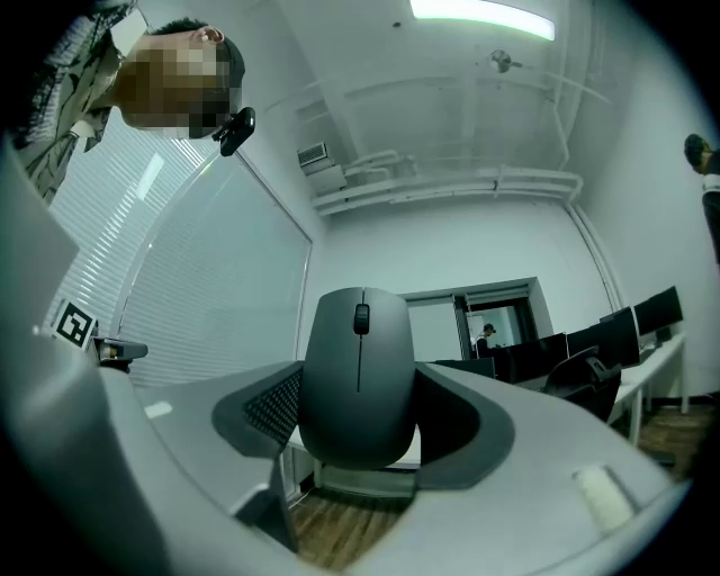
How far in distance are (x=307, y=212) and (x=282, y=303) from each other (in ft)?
3.280

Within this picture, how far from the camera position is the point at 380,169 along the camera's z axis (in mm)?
1544

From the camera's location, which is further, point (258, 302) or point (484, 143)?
point (484, 143)

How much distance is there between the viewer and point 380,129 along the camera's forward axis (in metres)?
1.586

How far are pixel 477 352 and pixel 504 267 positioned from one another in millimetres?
839

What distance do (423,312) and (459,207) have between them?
131.3 cm

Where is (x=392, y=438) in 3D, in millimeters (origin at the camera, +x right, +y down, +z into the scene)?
(18, 88, 76)

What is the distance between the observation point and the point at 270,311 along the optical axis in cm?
111.6

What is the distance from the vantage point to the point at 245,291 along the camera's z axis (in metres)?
0.933

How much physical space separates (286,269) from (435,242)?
4.729ft

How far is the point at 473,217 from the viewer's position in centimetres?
162.4

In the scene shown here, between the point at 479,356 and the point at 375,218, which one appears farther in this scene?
the point at 375,218

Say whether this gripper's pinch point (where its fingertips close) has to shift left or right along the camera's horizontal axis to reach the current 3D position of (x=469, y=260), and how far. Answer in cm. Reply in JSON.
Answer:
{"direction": "right", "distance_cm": 104.2}

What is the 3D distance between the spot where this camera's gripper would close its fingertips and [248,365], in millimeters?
1108

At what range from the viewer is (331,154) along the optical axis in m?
1.578

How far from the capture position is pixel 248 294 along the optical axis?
946 millimetres

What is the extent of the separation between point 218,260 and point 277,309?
21.53 inches

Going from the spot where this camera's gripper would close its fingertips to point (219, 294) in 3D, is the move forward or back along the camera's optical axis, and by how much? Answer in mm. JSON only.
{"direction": "forward", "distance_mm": 655}

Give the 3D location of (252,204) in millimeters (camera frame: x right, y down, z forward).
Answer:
(-747, -549, 1004)

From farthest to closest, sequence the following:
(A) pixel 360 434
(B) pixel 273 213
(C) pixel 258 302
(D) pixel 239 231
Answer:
(B) pixel 273 213
(C) pixel 258 302
(D) pixel 239 231
(A) pixel 360 434

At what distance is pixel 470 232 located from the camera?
1.559 meters

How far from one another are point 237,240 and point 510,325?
2.494m

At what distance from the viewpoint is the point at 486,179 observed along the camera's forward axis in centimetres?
142.2

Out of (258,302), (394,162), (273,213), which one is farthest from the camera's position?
(394,162)

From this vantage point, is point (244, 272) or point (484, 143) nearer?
point (244, 272)

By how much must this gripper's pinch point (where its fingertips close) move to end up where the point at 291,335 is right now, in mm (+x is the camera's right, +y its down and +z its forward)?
(-548, 376, 1190)

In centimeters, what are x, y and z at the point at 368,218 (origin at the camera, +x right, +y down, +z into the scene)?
(10.3, -79.9, 203.0)
